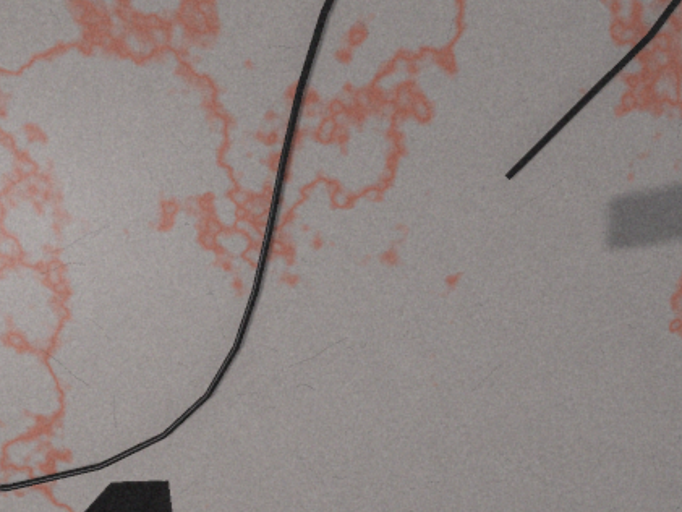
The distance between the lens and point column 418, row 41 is 0.23 meters.
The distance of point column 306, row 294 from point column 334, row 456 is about 0.08 meters.
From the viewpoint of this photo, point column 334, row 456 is 0.28 meters away.
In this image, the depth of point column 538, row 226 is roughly 0.25 meters.
